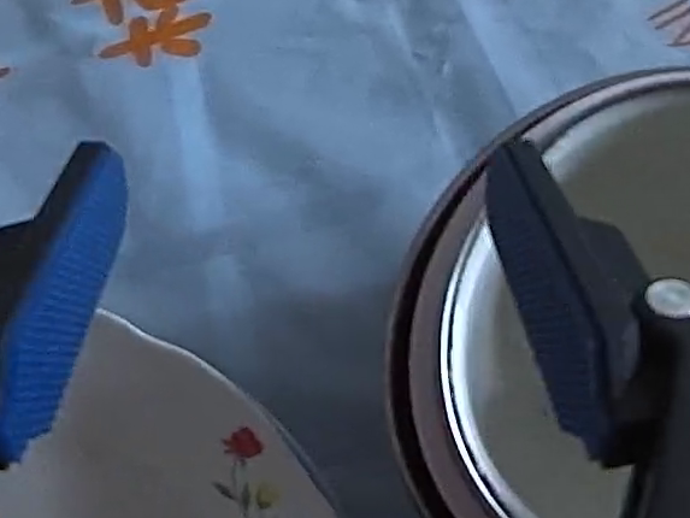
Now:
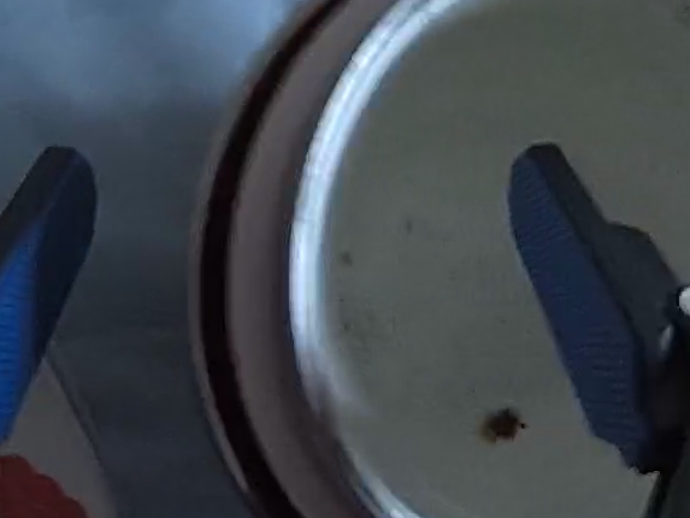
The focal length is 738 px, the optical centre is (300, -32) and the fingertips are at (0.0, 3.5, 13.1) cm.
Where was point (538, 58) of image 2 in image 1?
[641, 188]
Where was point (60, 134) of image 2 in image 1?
[310, 321]
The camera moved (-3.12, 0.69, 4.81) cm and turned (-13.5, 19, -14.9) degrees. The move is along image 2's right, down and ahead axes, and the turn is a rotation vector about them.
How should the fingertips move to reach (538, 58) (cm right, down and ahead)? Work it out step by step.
Match in image 1: (641, 188)
Lens distortion: too large to triangulate
Depth ~ 13.2 cm
Right of the camera ~ 4.4 cm
Down from the camera ~ 1.7 cm
Offset = (right, down, depth) - fingertips = (4.4, 1.7, 13.2) - (0.0, 3.5, 13.1) = (4.4, -1.8, 0.1) cm
Between the fingers? maybe
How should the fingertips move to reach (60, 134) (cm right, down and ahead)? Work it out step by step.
Match in image 1: (310, 321)
Lens distortion: too large to triangulate
Depth ~ 15.6 cm
Right of the camera ~ -5.4 cm
Down from the camera ~ 3.7 cm
Offset = (right, down, depth) - fingertips = (-5.4, 3.7, 15.6) - (0.0, 3.5, 13.1) = (-5.4, 0.2, 2.5) cm
Between the fingers? no
